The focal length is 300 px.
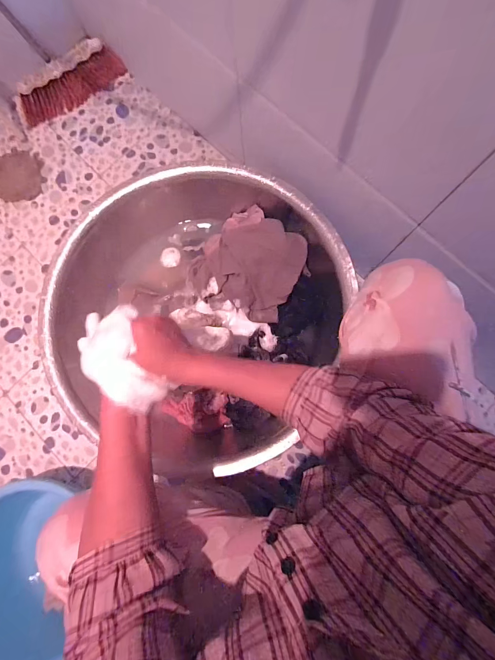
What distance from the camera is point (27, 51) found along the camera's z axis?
89.0 cm

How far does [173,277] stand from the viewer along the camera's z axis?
80.0 centimetres

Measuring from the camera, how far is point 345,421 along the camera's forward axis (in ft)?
1.15

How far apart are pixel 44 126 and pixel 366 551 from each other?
1.32 metres

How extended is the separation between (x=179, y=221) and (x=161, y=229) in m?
0.05

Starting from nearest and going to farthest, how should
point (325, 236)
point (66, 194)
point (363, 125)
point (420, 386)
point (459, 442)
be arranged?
point (459, 442) < point (420, 386) < point (363, 125) < point (325, 236) < point (66, 194)

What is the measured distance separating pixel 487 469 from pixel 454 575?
0.08 metres

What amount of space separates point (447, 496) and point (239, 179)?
2.223ft

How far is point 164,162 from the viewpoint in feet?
3.03

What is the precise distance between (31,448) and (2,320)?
37.3 cm

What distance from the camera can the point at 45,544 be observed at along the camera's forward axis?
0.36m

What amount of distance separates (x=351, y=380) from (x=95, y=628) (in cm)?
34.2

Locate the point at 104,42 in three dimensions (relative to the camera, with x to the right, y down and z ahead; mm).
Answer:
(-436, -875, 926)

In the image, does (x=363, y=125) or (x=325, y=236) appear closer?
(x=363, y=125)

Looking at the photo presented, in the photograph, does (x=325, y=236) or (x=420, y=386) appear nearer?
(x=420, y=386)

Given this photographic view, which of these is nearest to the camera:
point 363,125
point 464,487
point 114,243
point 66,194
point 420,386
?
point 464,487

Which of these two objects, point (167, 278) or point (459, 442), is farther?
point (167, 278)

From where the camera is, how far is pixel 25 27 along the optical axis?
85.7 cm

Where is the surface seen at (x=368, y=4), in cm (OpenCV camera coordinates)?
(13.5, -36.3, 33.9)

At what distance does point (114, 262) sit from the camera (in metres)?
0.75

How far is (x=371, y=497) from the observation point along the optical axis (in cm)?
28.5

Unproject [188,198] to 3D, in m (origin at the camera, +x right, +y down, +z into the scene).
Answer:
(-0.147, -0.329, 0.759)

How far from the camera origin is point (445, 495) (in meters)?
0.22
